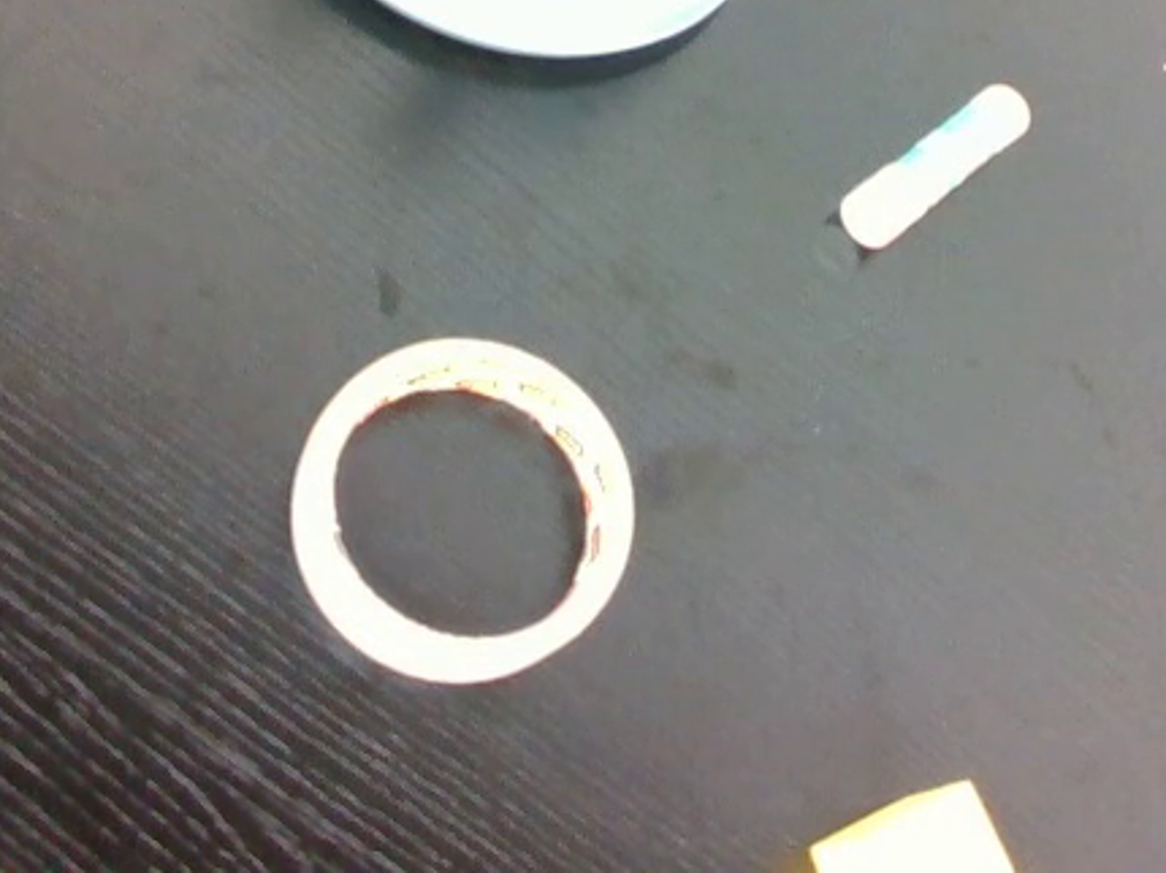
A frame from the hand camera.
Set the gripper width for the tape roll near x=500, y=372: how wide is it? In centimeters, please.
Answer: about 9.5 cm
